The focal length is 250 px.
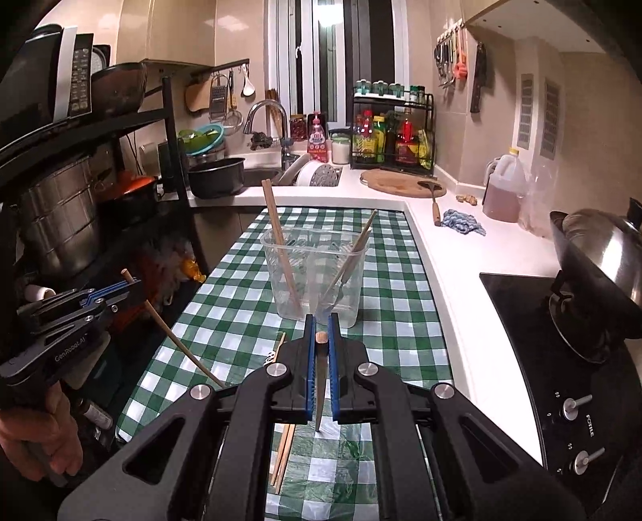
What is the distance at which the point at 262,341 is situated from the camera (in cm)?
38.2

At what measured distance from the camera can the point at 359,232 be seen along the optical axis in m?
0.684

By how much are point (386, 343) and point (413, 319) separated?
77mm

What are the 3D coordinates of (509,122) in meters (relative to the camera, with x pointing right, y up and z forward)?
(0.695, 0.515, 0.593)

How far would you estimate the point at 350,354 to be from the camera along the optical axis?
87 mm

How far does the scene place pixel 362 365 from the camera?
3.05 inches

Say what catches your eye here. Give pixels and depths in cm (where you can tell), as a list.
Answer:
- clear plastic container [313, 281]
- green checked cloth [393, 321]: 41.2 cm
- oil jug [506, 192]: 59.4 cm
- dark shelf rack [84, 134]
- black hob [534, 361]
- dark wooden chopstick [177, 341]

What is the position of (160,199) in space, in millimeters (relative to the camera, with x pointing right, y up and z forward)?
(-709, 279, 897)

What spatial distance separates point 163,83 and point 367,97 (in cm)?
86.2

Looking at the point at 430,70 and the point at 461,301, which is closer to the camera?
the point at 461,301

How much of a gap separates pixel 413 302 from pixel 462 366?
18.9cm

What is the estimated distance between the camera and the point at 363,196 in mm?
783

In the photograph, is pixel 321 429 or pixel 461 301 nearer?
pixel 321 429

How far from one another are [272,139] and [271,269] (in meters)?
0.960

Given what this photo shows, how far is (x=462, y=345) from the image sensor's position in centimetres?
29.3

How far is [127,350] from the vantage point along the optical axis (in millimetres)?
586

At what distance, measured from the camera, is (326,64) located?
1038 millimetres

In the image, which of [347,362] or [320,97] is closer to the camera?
[347,362]
